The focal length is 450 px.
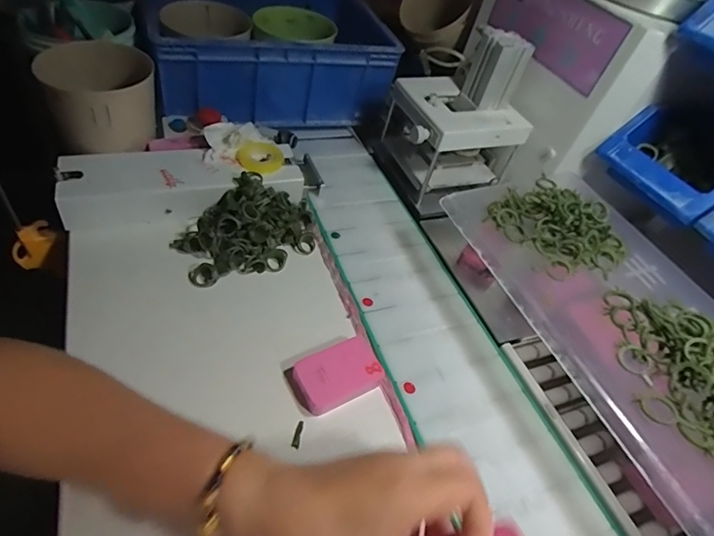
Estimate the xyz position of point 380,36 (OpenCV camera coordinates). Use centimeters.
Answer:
(3.2, -32.3, 61.6)

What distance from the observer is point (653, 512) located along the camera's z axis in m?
0.383

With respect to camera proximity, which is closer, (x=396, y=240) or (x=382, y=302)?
(x=382, y=302)

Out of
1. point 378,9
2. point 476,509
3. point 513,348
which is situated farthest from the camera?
point 378,9

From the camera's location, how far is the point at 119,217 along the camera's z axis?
0.450m

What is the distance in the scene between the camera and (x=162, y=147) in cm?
49.6

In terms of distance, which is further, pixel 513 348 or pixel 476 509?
pixel 513 348

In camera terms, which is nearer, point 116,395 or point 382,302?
point 116,395

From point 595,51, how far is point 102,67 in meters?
0.531

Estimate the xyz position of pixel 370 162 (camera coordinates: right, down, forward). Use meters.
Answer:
(0.017, -0.145, 0.613)

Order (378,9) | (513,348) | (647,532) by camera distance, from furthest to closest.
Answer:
(378,9)
(513,348)
(647,532)

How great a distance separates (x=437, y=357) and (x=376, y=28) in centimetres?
45.5

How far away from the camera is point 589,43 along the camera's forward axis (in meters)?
0.485

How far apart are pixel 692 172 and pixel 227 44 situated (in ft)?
1.744

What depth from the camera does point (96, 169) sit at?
1.448 ft

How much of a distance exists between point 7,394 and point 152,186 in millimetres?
246

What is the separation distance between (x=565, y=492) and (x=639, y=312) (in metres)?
0.152

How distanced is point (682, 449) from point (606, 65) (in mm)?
366

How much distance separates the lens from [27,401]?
0.261 m

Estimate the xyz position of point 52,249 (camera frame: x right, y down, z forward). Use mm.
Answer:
(-335, -20, 467)

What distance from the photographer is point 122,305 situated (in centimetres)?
41.5

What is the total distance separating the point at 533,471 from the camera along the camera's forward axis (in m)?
0.377

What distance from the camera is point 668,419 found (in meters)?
0.320
